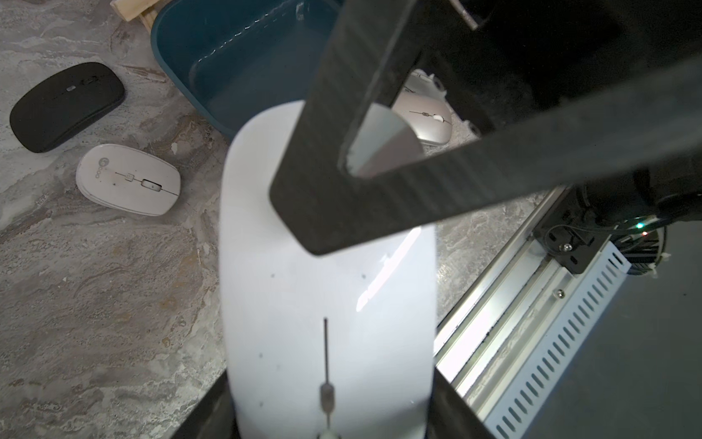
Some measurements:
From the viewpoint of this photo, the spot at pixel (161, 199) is 263 mm away.
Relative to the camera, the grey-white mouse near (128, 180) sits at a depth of 250 mm.
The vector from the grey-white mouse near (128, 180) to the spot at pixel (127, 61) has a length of 147 mm.
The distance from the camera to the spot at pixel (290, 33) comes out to 331 mm.
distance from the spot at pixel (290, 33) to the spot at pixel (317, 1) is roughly 57 mm
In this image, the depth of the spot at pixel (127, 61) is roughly 295 mm.
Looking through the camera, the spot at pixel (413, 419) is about 74 mm away.
